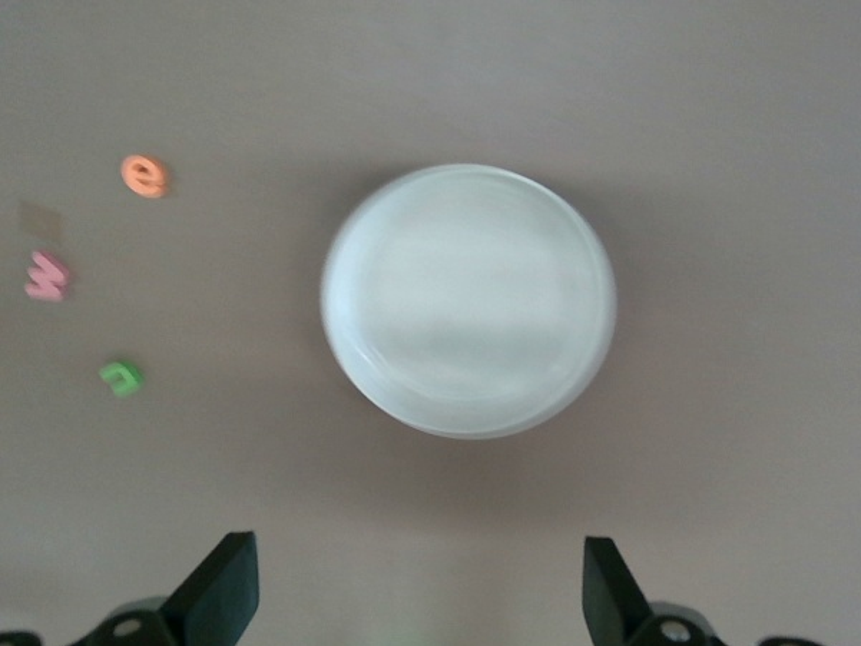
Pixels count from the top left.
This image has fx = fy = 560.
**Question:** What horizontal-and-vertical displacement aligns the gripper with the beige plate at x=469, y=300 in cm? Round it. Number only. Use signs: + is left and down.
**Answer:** [-2, -6]

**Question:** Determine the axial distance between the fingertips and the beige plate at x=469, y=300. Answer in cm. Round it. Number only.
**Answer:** 25

